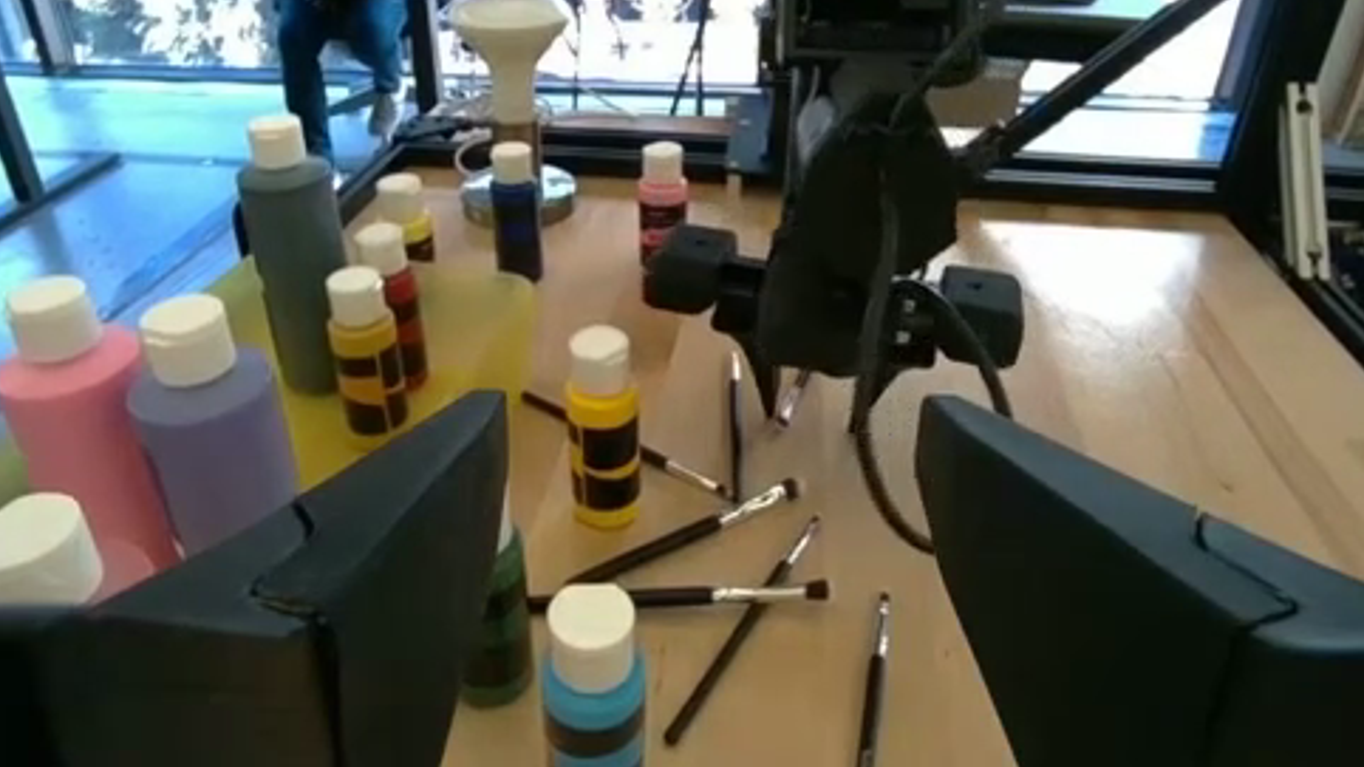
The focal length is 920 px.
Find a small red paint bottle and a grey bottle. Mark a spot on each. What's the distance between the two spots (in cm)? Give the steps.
Small red paint bottle: pixel (380, 236), depth ≈ 50.8 cm
Grey bottle: pixel (287, 179), depth ≈ 48.4 cm
Difference across the image ≈ 5.2 cm
Depth difference = 50.8 - 48.4 = 2.4 cm
Total distance = sqrt(difference across the image^2 + depth difference^2) = sqrt(5.2^2 + 2.4^2) = 5.7 cm
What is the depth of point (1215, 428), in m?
0.509
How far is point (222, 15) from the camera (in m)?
3.441
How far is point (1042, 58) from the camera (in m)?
1.077
